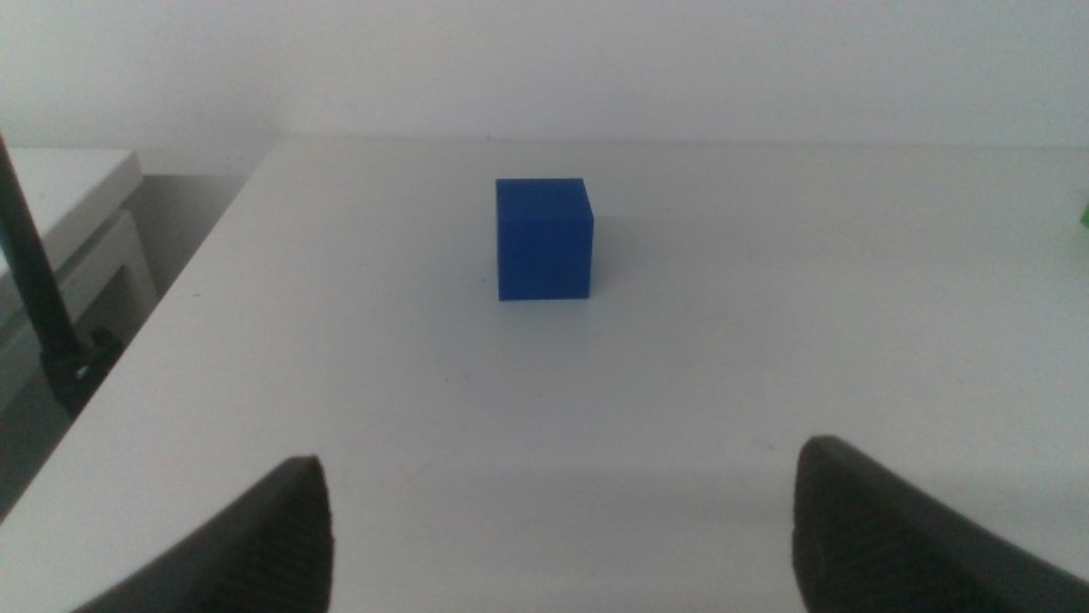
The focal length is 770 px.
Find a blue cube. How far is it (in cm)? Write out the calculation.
Location: (545, 239)
Endpoints: (543, 180), (546, 299)
Span in pixels = sqrt((546 - 543)^2 + (299 - 180)^2) = 119 px
Real span: about 6.7 cm
Distance = focal length * real span / span in pixels = 770 * 6.7 / 119 = 43.4 cm
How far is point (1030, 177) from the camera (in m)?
0.579
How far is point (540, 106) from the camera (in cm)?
61.1
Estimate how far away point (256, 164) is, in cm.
63.6
